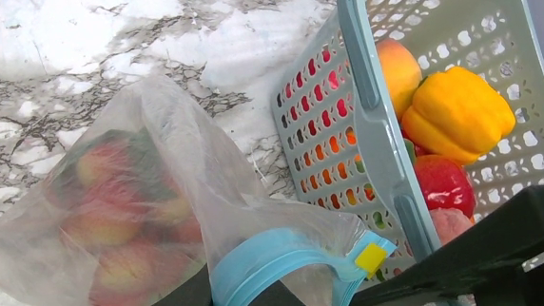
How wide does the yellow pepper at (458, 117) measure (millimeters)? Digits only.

82

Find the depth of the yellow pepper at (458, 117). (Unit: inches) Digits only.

12.4

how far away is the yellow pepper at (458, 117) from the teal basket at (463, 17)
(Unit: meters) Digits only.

0.102

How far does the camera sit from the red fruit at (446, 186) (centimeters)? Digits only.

30.9

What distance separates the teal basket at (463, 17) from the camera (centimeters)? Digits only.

33.8

